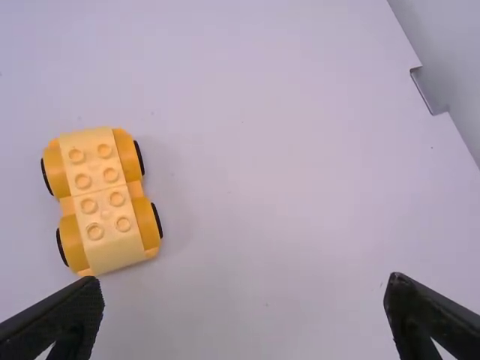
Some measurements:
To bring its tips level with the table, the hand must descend 132 mm.
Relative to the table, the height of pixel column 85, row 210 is 41 mm.
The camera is 227 mm above the table.
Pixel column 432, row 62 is 0 mm above the table.
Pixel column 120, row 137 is 31 mm above the table.
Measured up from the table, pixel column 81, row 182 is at 39 mm.
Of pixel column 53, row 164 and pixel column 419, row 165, pixel column 53, row 164 is higher.
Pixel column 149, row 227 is 32 mm above the table.
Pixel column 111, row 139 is 39 mm above the table.
